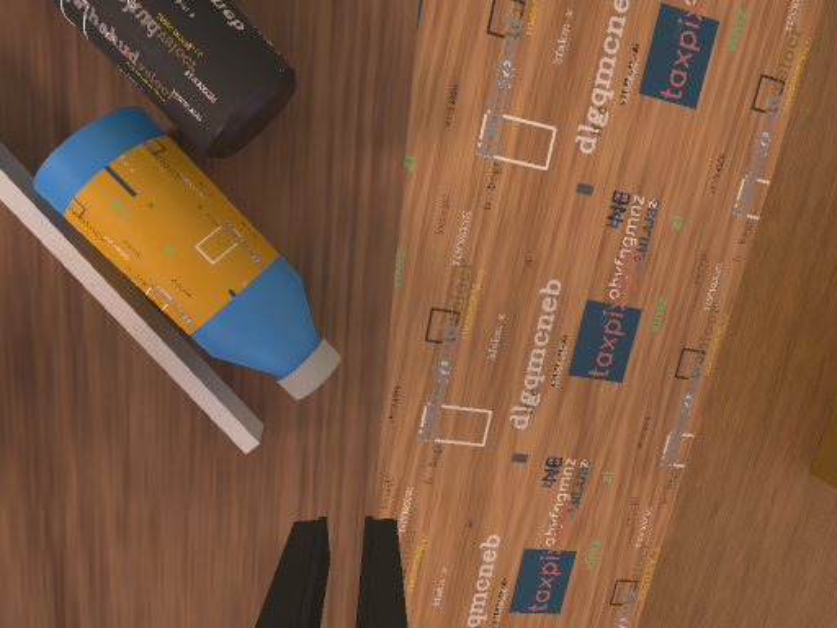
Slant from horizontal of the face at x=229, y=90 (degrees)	2
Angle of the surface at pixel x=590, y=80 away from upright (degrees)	90
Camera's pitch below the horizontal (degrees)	74
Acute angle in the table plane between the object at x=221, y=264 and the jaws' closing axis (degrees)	50
